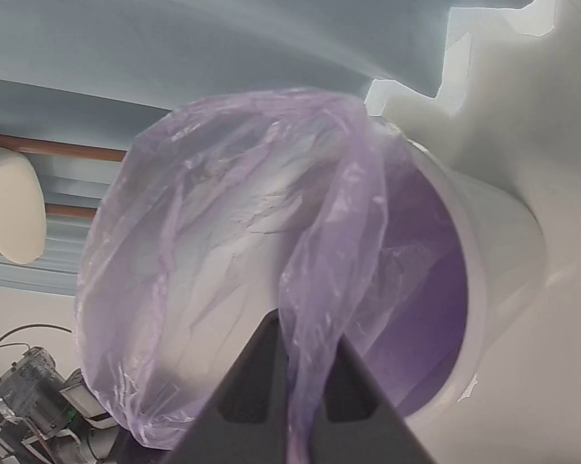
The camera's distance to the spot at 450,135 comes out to 14.2 inches.
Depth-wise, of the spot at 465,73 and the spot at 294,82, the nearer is the spot at 465,73.
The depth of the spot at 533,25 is 8.9 inches.
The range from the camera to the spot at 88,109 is 15.0 inches.
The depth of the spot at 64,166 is 21.0 inches.
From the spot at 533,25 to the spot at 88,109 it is 25.7 inches.
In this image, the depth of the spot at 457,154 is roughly 13.9 inches.
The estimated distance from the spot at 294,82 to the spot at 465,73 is 10.3 inches.
